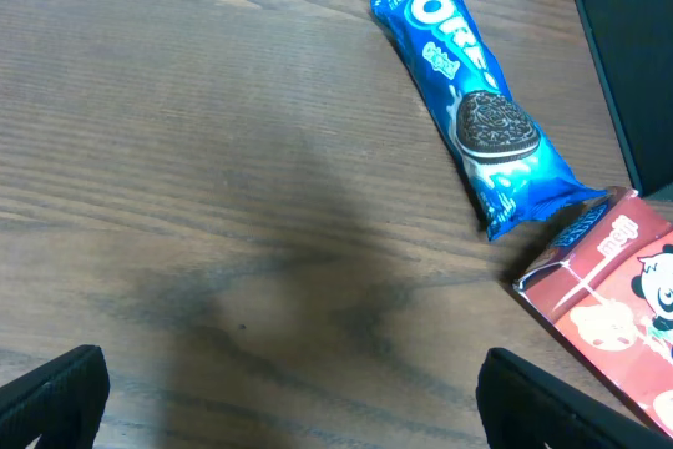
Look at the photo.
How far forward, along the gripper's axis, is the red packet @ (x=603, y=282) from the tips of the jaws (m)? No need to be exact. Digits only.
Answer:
0.08
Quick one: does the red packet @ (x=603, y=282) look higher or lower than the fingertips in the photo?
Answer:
higher
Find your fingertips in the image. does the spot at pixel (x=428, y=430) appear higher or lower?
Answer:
lower
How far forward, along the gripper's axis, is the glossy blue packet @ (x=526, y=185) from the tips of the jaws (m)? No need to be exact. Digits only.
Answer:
0.12
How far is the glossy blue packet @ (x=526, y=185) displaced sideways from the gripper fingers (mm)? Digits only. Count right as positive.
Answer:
117
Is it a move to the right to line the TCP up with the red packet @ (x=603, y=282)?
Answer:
yes
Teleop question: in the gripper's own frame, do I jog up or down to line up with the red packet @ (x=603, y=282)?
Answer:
down
